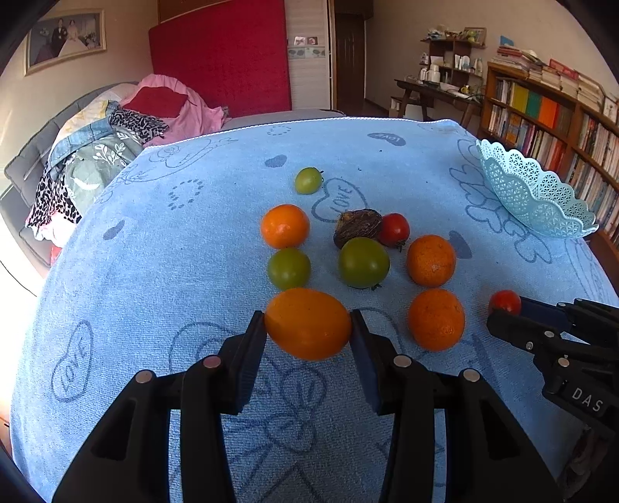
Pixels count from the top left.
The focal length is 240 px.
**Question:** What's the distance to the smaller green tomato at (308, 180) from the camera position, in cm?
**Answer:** ~23.8 centimetres

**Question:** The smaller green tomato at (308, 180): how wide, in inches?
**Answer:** ~1.1 inches

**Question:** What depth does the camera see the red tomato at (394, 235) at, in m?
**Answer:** ~0.180 metres

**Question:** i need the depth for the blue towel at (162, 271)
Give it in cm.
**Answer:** ~17.6 centimetres

